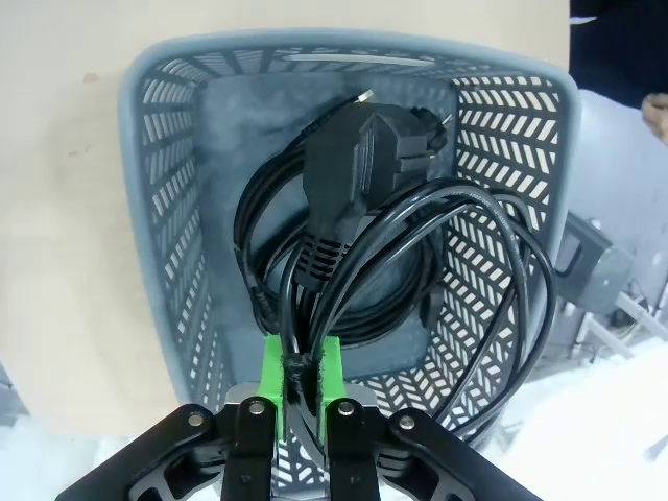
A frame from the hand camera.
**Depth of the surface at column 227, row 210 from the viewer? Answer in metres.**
0.294 m

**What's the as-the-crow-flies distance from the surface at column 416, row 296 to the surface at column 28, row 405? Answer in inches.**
22.1 in

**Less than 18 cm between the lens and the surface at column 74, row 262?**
No

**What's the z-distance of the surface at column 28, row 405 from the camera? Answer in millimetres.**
412 mm

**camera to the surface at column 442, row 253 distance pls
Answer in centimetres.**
33.5 cm

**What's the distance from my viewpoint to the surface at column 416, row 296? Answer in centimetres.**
33.4 cm

